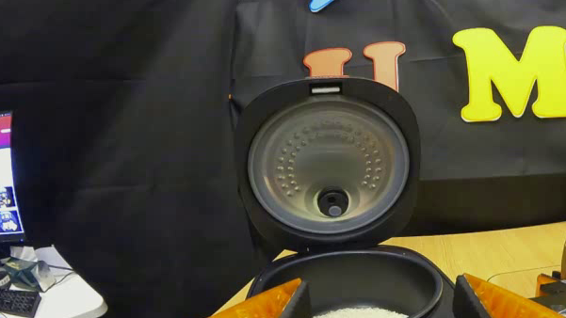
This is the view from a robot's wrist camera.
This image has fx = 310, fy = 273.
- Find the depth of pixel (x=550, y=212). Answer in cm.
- 55.8 centimeters.
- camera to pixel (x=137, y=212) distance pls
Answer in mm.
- 790 millimeters.
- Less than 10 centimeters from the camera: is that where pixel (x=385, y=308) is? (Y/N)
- N.
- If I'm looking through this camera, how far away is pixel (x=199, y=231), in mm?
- 886 millimeters.
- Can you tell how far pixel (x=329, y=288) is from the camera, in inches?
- 13.5 inches.
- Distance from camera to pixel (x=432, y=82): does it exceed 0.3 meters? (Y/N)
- Y.
